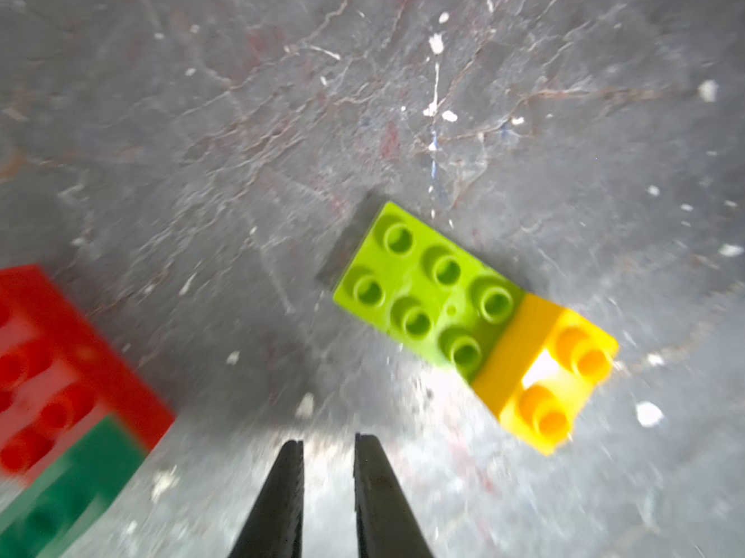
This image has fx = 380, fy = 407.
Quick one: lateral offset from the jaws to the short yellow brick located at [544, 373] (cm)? 5.2 centimetres right.
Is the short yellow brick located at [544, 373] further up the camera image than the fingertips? Yes.
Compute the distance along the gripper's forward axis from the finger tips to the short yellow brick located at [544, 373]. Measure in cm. Around 0.7 centimetres to go.
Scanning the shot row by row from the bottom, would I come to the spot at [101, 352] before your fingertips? No.
